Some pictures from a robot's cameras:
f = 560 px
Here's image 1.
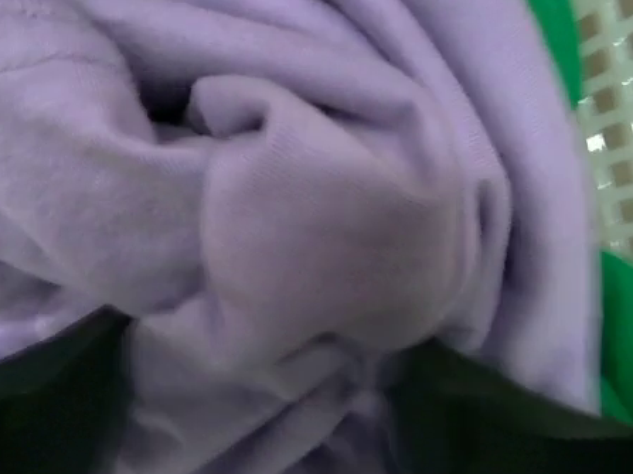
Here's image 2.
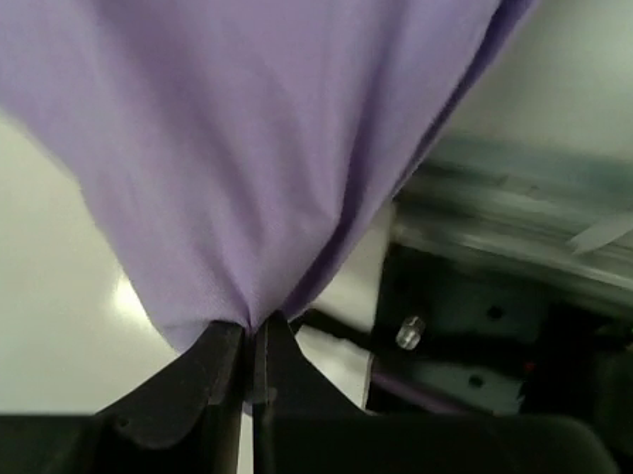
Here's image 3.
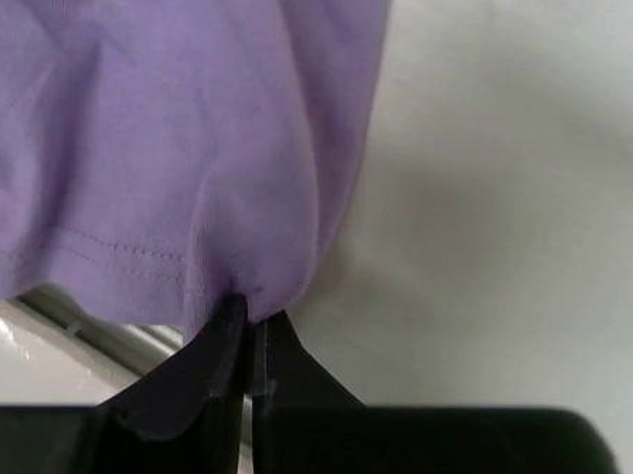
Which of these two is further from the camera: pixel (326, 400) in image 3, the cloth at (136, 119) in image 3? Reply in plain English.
I think the cloth at (136, 119) in image 3.
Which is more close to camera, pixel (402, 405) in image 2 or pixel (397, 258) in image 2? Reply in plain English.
Looks like pixel (397, 258) in image 2.
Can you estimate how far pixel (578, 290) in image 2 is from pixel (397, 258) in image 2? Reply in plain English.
Estimated: 7.1 cm.
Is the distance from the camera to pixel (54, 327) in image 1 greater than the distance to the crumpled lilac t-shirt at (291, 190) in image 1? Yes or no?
yes
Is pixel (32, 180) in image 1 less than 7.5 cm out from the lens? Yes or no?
no
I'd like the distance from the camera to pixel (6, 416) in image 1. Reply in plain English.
7.4 cm.
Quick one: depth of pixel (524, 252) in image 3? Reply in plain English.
Pixel (524, 252) in image 3 sits about 12.4 cm away.
